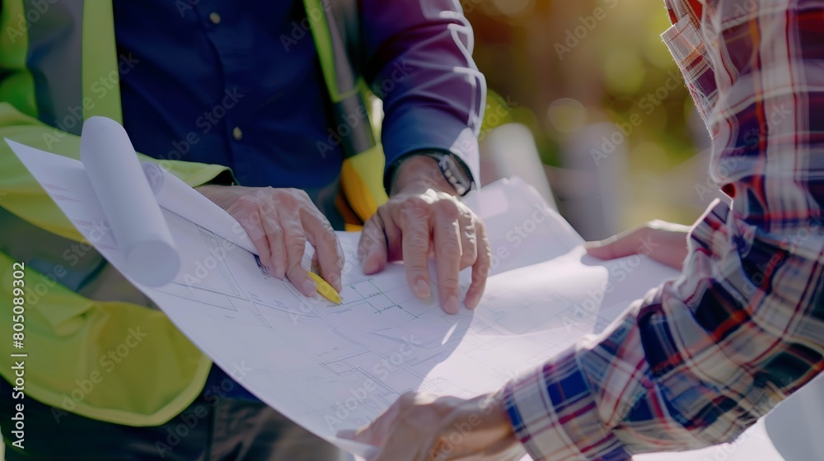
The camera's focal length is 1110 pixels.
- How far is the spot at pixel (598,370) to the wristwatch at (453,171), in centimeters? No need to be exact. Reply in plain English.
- The spot at pixel (598,370) and the wristwatch at (453,171) sit about 36 cm from each other.
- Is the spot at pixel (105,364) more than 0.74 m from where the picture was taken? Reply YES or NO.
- YES.
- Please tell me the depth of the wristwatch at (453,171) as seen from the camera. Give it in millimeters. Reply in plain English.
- Measured from the camera, the wristwatch at (453,171) is 1145 mm away.
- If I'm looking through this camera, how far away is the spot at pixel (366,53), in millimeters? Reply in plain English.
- Along the camera's viewing axis, the spot at pixel (366,53) is 1209 mm out.
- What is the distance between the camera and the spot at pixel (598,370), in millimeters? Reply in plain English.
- The camera is separated from the spot at pixel (598,370) by 836 mm.
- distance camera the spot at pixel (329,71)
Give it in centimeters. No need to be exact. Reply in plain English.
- The spot at pixel (329,71) has a depth from the camera of 113 cm.
